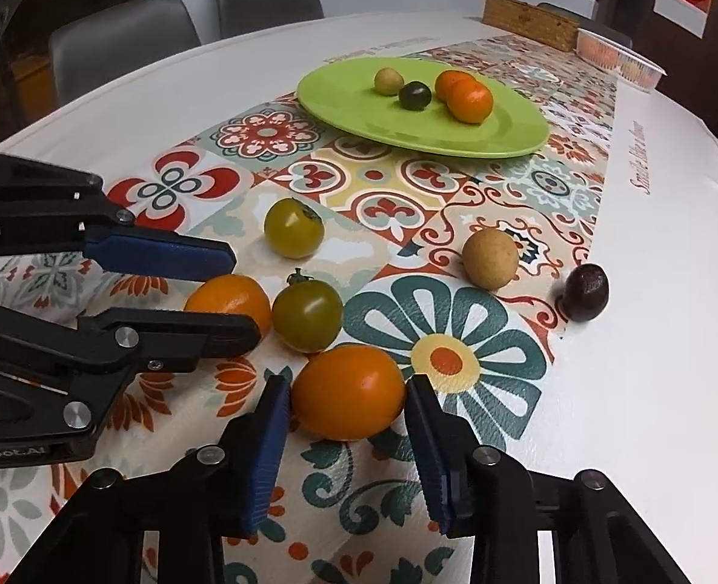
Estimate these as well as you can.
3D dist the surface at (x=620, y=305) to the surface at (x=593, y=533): 16.8 centimetres
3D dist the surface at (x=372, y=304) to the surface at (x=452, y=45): 57.9 centimetres
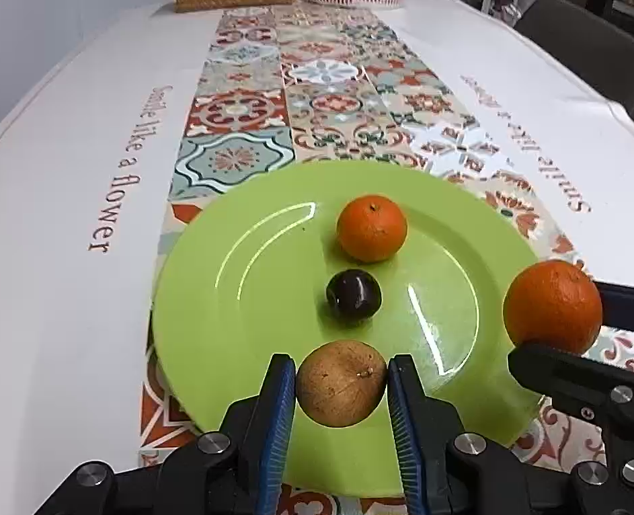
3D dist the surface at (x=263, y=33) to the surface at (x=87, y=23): 145.8 centimetres
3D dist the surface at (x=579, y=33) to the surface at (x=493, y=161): 49.8 centimetres
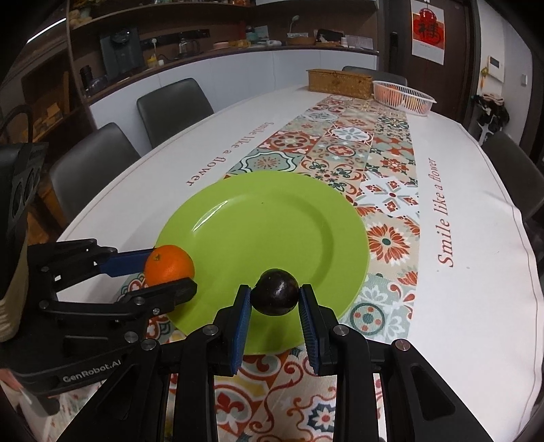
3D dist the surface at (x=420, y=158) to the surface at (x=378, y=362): 41.7 centimetres
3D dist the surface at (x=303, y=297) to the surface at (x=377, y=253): 13.5 centimetres
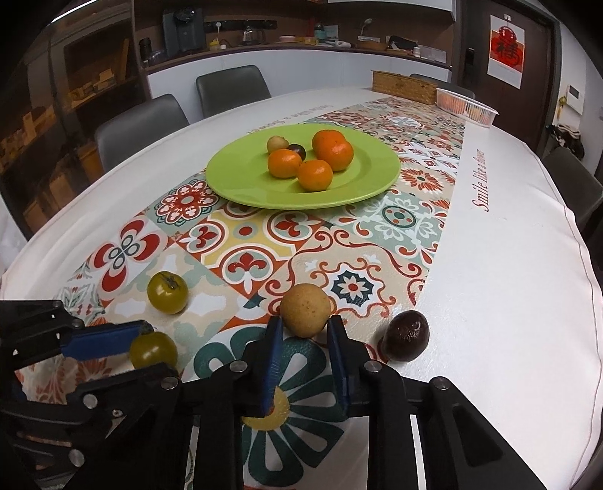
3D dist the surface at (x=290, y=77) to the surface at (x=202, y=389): 163.6 centimetres
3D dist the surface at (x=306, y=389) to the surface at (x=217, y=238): 13.8 centimetres
